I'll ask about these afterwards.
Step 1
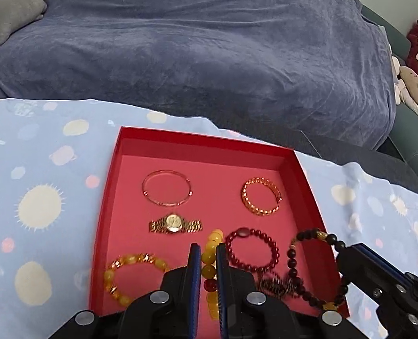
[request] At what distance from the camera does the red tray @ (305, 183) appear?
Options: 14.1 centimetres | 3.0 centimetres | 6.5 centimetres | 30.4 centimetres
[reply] 30.4 centimetres
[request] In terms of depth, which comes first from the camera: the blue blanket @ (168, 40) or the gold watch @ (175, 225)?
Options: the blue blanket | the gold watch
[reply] the gold watch
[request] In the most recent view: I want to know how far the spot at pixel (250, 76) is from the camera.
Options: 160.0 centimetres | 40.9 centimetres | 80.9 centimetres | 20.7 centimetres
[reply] 80.9 centimetres
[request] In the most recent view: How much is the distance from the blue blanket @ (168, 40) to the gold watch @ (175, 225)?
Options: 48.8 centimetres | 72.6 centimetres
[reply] 72.6 centimetres
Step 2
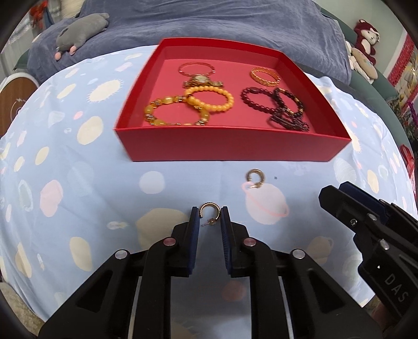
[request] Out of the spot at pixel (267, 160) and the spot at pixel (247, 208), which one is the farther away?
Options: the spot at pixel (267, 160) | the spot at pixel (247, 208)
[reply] the spot at pixel (267, 160)
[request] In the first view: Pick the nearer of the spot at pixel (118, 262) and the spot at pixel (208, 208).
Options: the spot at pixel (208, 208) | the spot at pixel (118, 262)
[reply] the spot at pixel (118, 262)
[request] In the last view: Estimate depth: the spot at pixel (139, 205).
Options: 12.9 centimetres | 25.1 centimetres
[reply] 12.9 centimetres
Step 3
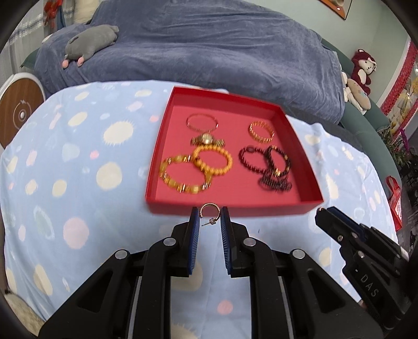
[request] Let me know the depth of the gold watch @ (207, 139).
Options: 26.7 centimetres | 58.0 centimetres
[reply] 26.7 centimetres
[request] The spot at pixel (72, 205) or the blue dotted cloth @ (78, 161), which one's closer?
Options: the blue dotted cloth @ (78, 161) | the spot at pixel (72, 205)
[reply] the spot at pixel (72, 205)
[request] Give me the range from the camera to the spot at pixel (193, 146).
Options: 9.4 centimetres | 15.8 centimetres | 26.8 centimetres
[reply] 26.8 centimetres
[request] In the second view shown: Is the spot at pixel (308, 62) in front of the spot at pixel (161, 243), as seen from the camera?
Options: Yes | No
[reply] No
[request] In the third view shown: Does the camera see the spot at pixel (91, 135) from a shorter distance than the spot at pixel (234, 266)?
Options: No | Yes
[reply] No
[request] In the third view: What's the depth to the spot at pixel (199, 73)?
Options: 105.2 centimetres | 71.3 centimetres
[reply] 71.3 centimetres
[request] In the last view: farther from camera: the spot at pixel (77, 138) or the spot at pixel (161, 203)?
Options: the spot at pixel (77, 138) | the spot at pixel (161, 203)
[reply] the spot at pixel (77, 138)
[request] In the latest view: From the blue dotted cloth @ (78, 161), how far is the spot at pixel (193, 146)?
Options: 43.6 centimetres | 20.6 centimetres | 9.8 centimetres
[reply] 20.6 centimetres
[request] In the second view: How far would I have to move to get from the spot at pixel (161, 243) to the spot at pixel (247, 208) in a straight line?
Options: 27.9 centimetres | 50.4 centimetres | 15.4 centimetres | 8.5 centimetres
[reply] 8.5 centimetres
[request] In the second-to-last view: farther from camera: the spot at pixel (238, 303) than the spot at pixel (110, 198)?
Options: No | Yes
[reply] No
